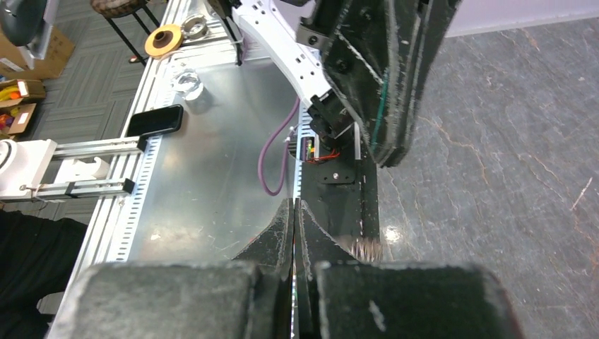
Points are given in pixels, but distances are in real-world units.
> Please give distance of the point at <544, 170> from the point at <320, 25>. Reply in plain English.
Close to 0.516 m.
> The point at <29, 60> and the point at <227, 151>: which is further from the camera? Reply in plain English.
The point at <227, 151> is more distant.
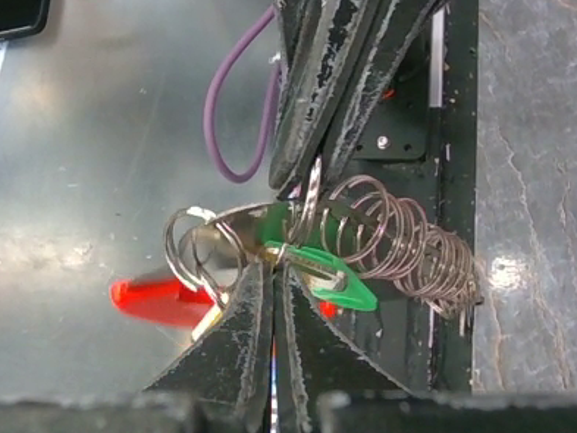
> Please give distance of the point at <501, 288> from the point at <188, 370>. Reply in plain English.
Close to 0.429 m.
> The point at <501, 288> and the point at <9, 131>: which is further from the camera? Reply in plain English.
The point at <9, 131> is more distant.
